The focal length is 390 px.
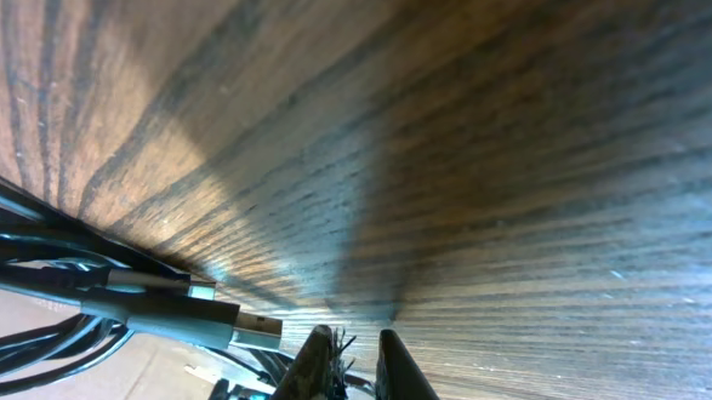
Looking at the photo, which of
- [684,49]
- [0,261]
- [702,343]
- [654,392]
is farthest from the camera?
[0,261]

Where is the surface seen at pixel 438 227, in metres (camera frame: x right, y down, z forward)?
(0.011, 0.004, 0.051)

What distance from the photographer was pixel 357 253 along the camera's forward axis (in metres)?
0.066

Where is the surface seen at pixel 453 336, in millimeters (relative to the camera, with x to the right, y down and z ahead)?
(22, 31, 87)

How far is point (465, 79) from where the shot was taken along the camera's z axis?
31mm

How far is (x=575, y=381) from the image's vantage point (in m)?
0.087

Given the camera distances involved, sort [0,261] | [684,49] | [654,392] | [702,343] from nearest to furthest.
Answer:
1. [684,49]
2. [702,343]
3. [654,392]
4. [0,261]

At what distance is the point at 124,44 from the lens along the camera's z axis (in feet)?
0.133

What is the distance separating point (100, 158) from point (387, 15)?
0.195 feet

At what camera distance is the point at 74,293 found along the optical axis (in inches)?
4.02

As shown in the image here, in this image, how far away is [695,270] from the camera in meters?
0.042

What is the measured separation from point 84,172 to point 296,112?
2.22 inches

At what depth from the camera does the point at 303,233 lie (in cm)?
6.5

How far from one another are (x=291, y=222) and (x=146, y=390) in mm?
912

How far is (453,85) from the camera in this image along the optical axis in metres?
0.032

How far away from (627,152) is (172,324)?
0.103 metres

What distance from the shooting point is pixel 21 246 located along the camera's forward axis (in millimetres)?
101

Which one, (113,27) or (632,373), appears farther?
(632,373)

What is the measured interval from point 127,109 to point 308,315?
3.13 inches

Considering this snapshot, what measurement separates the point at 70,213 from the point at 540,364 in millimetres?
122

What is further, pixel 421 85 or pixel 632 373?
pixel 632 373

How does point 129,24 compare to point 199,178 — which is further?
point 199,178

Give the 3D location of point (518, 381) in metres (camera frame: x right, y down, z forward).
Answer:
(0.043, 0.047, 0.101)
